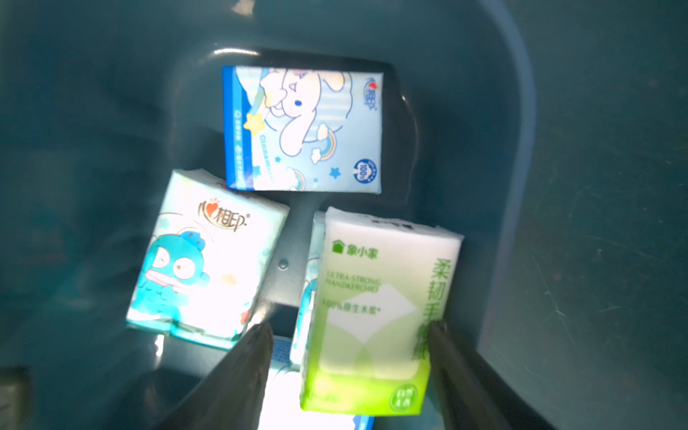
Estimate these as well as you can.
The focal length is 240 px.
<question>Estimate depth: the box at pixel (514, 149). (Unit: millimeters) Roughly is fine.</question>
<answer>84 mm.</answer>
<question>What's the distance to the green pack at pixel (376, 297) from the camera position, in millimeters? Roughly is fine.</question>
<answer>88 mm.</answer>
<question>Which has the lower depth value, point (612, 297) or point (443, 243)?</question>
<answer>Point (443, 243).</answer>
